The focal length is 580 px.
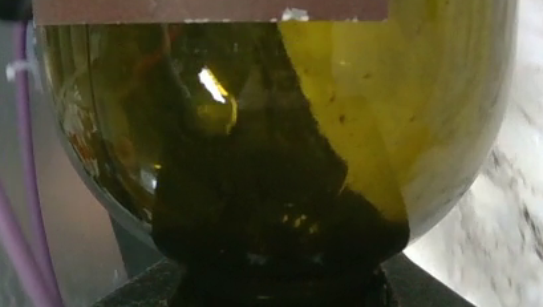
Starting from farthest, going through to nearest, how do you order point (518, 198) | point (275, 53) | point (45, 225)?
point (45, 225), point (518, 198), point (275, 53)

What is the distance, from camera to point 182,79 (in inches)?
2.70

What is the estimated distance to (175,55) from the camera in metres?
0.067

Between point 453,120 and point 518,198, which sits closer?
point 453,120

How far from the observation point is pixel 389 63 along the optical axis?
0.071m

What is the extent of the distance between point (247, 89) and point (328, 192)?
0.017 m

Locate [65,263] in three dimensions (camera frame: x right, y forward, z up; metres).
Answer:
(-0.113, 0.327, -0.061)

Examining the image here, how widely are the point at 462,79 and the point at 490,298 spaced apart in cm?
17.1

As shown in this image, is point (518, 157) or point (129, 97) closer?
point (129, 97)

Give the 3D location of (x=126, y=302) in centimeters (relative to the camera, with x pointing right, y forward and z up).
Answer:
(-2.2, 9.1, -2.3)

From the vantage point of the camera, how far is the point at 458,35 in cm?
7.5

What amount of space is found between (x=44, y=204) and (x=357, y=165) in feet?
0.978

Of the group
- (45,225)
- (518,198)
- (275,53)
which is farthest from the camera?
(45,225)

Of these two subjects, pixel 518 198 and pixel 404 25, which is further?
pixel 518 198

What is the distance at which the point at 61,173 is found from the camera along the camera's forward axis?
13.00 inches

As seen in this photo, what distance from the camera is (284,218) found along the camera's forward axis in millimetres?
77

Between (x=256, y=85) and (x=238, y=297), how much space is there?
3.8 centimetres

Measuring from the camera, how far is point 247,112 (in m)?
0.071

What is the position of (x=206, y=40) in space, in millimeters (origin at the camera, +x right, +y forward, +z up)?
(-7, 67, 13)

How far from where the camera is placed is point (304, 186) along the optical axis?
0.075 m

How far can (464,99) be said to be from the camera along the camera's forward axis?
0.256 ft

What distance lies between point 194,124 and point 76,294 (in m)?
0.280
